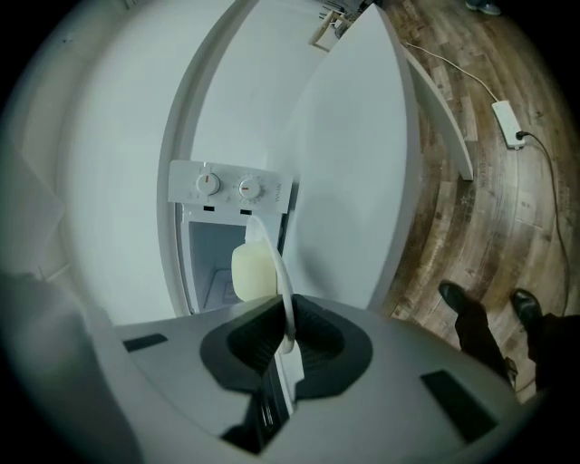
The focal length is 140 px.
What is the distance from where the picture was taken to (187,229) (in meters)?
0.255

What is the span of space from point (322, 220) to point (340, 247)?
5.5 centimetres

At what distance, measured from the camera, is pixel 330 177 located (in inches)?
7.18

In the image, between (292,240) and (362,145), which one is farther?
(292,240)

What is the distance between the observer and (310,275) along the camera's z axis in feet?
0.721

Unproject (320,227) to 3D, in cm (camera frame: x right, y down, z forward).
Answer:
(4.4, -0.5, 20.2)

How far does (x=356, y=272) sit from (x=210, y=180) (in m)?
0.251

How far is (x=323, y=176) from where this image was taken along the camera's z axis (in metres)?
0.197

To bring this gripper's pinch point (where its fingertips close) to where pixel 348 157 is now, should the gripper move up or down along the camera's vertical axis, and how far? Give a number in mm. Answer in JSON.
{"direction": "up", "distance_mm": 143}

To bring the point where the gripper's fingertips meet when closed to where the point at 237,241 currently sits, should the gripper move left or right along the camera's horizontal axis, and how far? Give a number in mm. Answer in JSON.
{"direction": "left", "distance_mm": 221}

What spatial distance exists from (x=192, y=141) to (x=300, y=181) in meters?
1.014

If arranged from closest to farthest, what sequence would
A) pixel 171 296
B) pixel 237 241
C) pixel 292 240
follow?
pixel 292 240 < pixel 237 241 < pixel 171 296

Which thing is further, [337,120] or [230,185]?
[230,185]

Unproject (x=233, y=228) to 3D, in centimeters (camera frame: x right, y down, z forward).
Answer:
(-24.1, -0.7, 54.9)

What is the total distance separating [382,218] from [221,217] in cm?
28.2

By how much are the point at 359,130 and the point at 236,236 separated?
55.5 cm

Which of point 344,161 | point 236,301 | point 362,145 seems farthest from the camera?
point 236,301

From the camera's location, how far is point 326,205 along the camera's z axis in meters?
0.189

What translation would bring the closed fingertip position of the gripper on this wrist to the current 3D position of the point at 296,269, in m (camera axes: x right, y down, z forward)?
(0.019, 0.025, 0.160)

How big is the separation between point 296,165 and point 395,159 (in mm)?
235

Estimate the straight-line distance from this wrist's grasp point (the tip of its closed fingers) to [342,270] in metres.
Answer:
0.083

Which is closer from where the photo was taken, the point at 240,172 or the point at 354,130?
the point at 354,130

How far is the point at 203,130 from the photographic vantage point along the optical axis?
0.747 m

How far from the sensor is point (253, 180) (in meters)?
0.225

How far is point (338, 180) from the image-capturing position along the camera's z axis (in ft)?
0.547

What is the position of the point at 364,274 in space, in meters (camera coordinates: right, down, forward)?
(0.074, 0.044, 0.123)

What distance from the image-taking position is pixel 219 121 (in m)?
0.759
